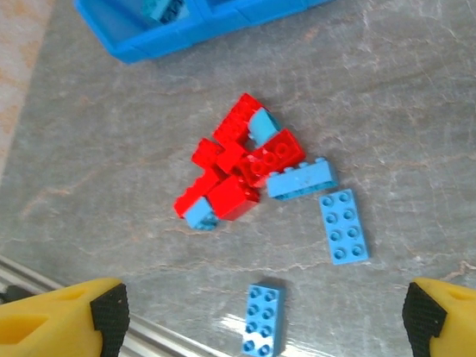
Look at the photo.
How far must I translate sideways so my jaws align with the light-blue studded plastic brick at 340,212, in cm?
6.9 cm right.
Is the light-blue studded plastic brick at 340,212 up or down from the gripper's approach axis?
Down.
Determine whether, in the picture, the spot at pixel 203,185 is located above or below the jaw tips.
Above.
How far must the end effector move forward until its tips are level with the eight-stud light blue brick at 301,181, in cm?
20.9 cm.
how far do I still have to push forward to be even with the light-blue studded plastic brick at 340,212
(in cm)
19.0 cm.
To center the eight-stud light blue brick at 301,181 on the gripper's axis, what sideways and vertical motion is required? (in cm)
3.4 cm right, 7.8 cm down.
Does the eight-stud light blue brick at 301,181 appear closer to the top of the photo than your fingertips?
Yes.
